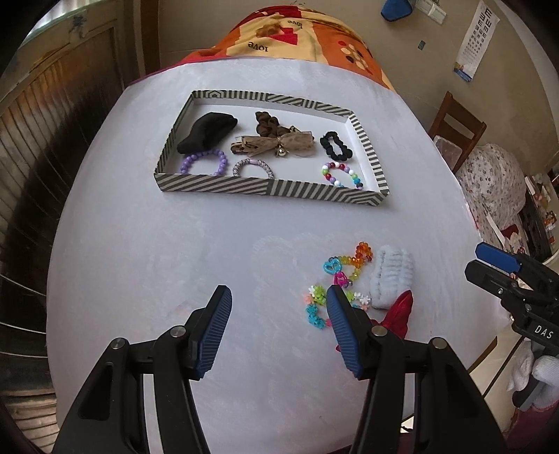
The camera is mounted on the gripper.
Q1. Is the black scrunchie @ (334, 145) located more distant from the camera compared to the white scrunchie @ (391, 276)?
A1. Yes.

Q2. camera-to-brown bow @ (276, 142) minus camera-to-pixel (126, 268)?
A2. Around 4.0 inches deeper.

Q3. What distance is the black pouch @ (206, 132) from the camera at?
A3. Somewhere near 10.6 inches.

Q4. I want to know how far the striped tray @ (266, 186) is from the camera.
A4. About 10.3 inches.

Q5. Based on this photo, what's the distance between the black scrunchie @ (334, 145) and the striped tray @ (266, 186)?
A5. My estimate is 7.4 inches.

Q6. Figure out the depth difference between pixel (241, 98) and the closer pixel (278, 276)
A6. 4.4 inches, approximately.

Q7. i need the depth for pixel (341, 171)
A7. About 13.1 inches from the camera.

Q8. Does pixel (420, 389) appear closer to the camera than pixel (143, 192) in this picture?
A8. Yes.

